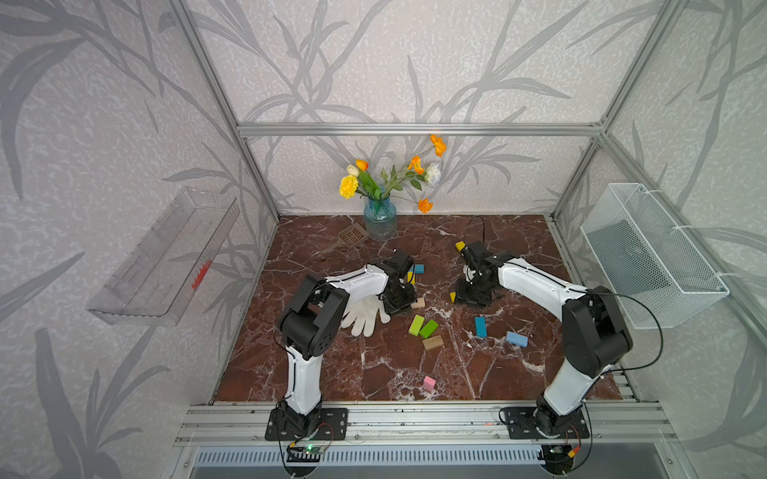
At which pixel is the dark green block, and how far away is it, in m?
(428, 330), 0.907 m
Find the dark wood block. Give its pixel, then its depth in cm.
(435, 341), 88.2 cm
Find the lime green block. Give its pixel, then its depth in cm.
(418, 321), 92.5 cm
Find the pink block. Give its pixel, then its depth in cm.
(429, 383), 76.8 cm
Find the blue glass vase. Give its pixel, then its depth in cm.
(381, 226), 106.5 cm
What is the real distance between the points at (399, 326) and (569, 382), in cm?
48.7
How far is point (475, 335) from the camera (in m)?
0.907
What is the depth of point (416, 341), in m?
0.895
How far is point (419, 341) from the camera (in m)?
0.891
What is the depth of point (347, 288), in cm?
56.5
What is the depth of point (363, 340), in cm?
89.7
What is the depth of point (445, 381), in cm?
82.1
